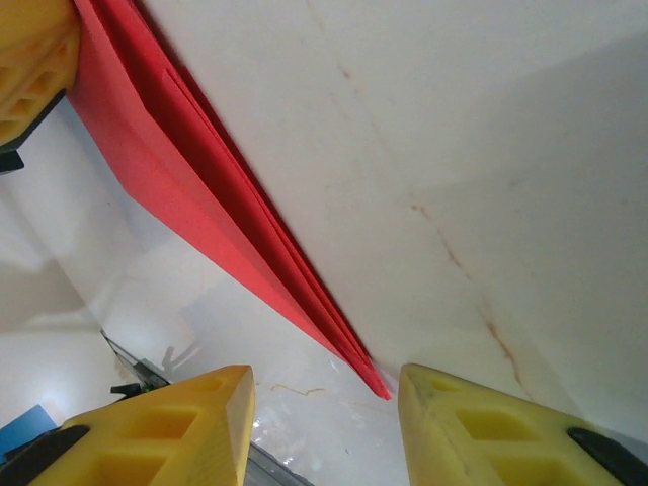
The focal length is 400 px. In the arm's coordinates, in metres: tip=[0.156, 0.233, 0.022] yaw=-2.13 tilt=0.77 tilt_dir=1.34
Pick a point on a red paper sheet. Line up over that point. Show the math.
Red paper sheet: at (163, 141)
Going straight down, the gripper lands at: (358, 354)
Gap right in the image ~ -0.070 m
Gap up in the image ~ 0.038 m
Image right, in the arm's axes = (cos(yaw), sin(yaw)) = (cos(-2.13), sin(-2.13)) = (-0.531, -0.848)
Image up, in the arm's axes = (-sin(yaw), cos(yaw)) = (0.848, -0.531)
Move = gap right * image right + gap up * image up = -0.070 * (-0.531, -0.848) + 0.038 * (0.848, -0.531) = (0.069, 0.039) m
New position = tip + move = (0.156, 0.233) + (0.069, 0.039) = (0.225, 0.272) m
Length of the move = sqrt(0.069**2 + 0.039**2) = 0.079 m
Lined up before the move (within 0.02 m)? 0.079 >= 0.02, so no
